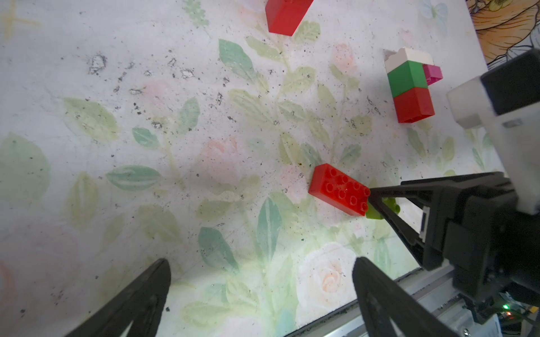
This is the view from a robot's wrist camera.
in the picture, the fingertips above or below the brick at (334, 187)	below
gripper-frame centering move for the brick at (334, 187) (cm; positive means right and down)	[7.4, 2.4]
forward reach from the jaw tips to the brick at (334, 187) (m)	0.104
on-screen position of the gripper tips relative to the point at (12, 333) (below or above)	above
